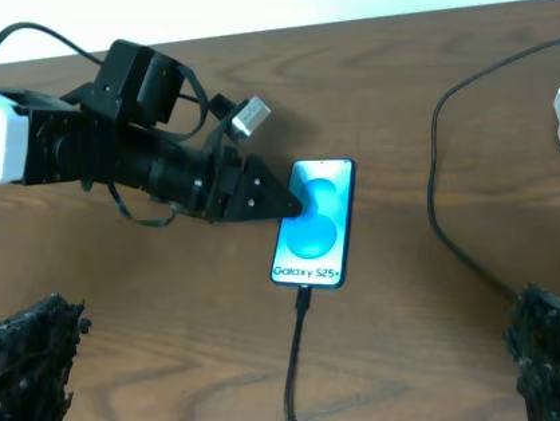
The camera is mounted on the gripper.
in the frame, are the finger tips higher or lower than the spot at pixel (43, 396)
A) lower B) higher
B
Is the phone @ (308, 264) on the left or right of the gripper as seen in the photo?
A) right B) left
A
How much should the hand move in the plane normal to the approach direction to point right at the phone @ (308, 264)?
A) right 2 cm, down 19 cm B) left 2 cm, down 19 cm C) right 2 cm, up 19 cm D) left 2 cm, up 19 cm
A
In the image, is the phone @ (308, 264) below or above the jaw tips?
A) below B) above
B
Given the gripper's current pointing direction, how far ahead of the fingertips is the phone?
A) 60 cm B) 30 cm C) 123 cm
B
